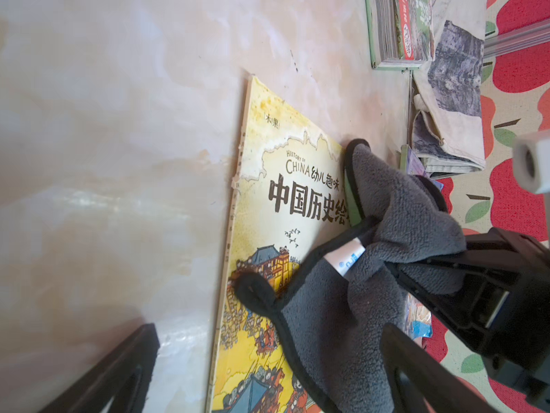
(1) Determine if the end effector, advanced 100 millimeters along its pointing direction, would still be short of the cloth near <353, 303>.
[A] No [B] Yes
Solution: A
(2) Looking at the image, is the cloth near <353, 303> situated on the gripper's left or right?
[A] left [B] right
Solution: B
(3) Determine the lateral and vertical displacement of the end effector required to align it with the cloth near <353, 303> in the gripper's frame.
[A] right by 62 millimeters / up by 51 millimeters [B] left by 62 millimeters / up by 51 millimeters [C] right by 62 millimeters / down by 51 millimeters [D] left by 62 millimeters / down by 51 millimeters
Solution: C
